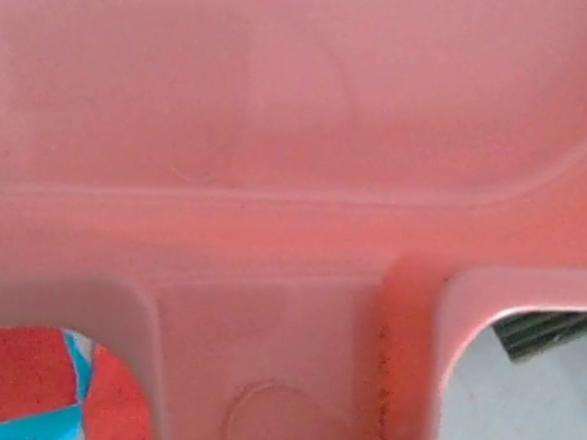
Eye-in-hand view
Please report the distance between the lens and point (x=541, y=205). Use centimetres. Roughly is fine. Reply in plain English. Along the camera's viewing axis, point (x=541, y=205) is 8 centimeters out.
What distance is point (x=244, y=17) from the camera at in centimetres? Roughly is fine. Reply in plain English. The distance from the camera to point (x=244, y=17) is 8 centimeters.
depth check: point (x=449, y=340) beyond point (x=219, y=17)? no
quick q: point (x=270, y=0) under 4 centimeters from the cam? no
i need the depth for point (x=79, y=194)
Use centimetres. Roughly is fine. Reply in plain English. The distance between the lens and point (x=79, y=194) is 8 centimeters.
